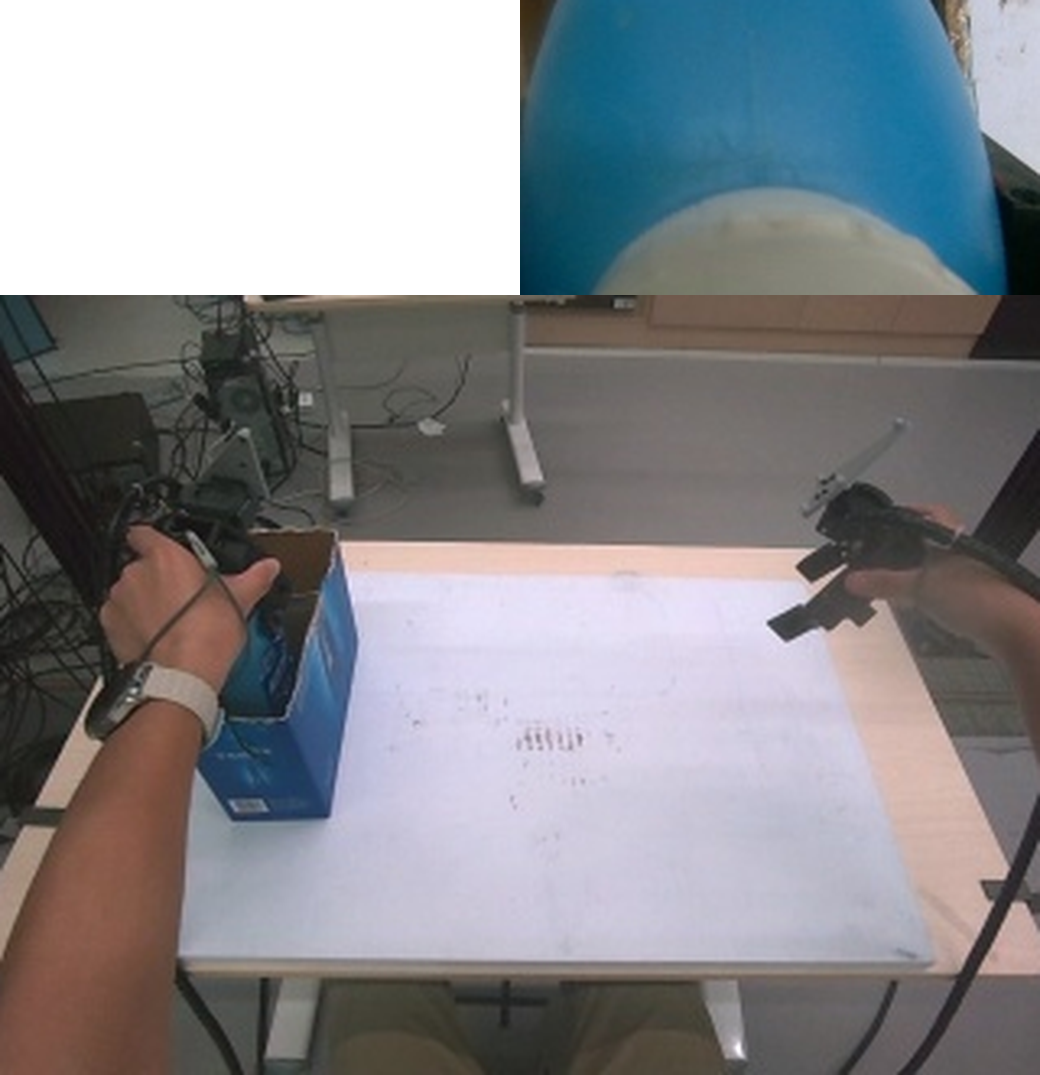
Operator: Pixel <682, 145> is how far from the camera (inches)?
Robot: 2.7
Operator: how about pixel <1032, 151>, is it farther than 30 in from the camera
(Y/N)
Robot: N
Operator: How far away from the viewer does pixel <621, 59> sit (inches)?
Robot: 2.9
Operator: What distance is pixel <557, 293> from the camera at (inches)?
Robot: 2.7
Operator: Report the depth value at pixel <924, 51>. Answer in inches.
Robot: 3.3
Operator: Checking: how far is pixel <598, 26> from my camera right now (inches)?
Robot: 3.0
